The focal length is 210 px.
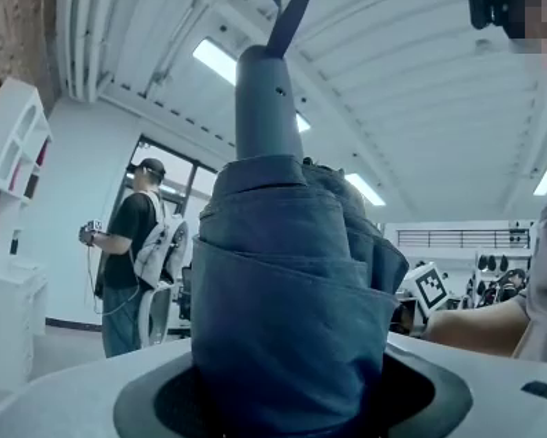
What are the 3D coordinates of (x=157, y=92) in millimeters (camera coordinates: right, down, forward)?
(-1483, -1607, 2281)

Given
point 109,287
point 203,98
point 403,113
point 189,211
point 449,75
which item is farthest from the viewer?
point 189,211

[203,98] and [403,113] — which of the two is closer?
[403,113]

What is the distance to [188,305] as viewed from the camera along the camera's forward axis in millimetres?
2455

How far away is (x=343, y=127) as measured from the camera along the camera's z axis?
2.06 meters

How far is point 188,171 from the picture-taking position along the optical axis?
3215 mm

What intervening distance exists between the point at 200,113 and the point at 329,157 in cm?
199.3

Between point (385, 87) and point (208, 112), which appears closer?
point (385, 87)

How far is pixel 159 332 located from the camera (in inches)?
48.68

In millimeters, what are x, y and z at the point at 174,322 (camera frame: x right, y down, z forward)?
(-1392, 1423, 2566)

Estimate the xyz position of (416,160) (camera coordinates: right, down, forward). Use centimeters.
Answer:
(203.0, -86.4, 254.9)

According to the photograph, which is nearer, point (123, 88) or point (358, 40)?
point (358, 40)

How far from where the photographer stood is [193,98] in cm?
234.6

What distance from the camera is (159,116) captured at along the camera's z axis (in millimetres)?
2546

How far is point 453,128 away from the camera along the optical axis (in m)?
1.78

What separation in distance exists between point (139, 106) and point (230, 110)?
1237mm

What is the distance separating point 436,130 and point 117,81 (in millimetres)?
3912

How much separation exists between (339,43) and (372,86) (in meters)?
0.54

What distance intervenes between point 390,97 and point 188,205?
9.999 feet

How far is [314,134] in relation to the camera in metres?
2.63

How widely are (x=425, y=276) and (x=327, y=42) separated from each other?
1894 mm

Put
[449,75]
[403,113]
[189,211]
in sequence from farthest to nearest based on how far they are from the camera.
1. [189,211]
2. [403,113]
3. [449,75]

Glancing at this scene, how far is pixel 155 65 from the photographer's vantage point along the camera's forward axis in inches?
72.73
